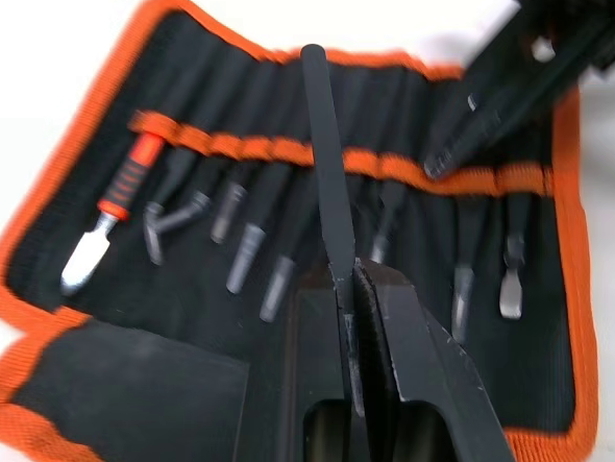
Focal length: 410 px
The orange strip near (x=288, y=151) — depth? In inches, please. 7.1 in.
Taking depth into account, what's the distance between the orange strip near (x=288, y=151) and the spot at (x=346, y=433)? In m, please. 0.138 m.
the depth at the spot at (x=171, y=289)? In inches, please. 6.0 in.
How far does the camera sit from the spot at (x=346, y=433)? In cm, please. 5.8 cm.
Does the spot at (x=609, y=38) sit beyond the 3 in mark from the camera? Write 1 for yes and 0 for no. 1
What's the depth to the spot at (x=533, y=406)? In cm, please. 11.9 cm.
